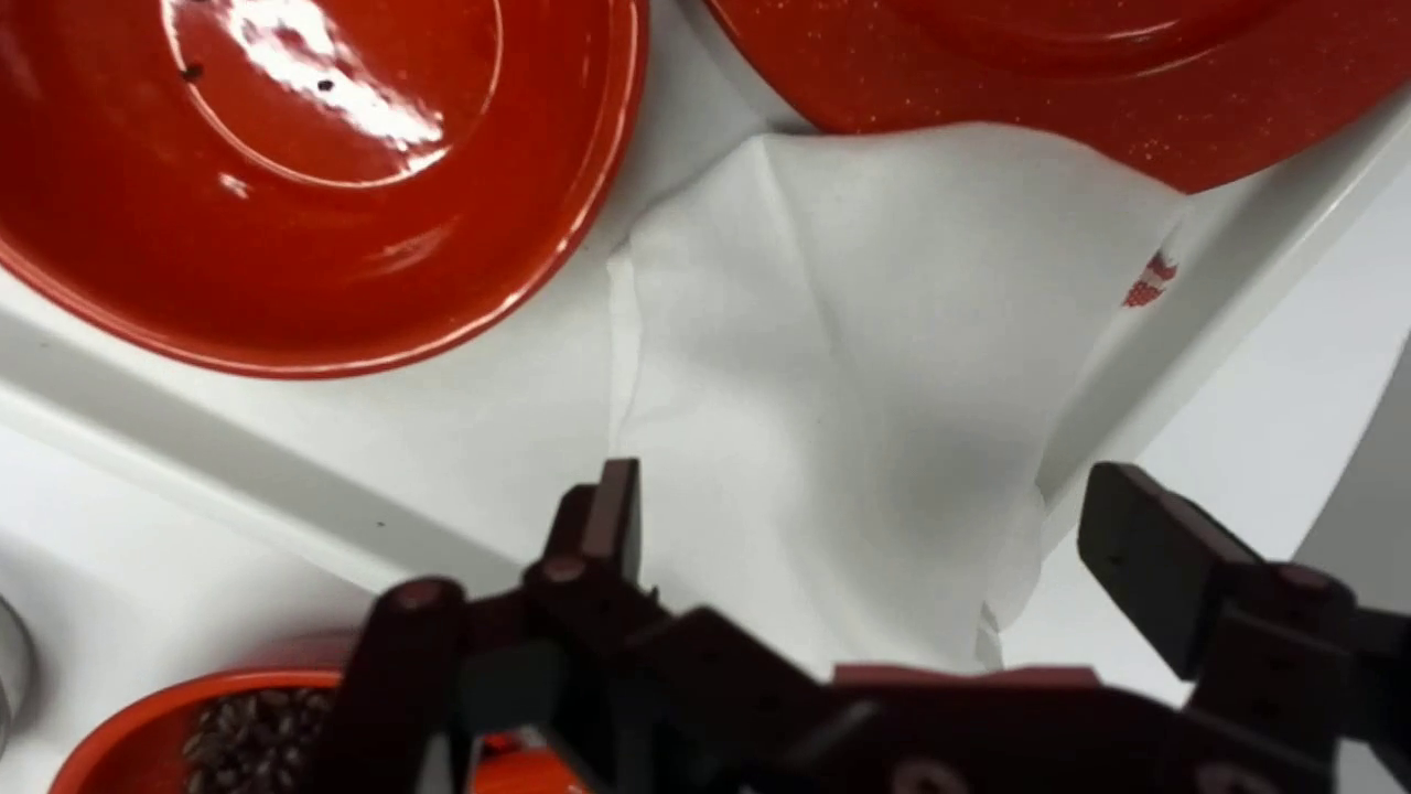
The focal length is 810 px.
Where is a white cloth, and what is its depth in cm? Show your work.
Pixel: (869, 288)
Endpoints: (612, 278), (1043, 446)
Size in the image = sqrt((1043 - 612)^2 + (446 - 278)^2) = 463 px
Real size ≈ 13.0 cm
Depth = focal length * real size / size in the image = 810 * 13.0 / 463 = 22.7 cm
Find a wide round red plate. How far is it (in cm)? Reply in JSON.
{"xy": [305, 172], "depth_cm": 22.8}
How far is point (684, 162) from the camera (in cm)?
23.7
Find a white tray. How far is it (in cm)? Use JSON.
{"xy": [394, 472], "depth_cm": 26.8}
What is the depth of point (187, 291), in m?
0.211
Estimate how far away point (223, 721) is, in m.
0.288
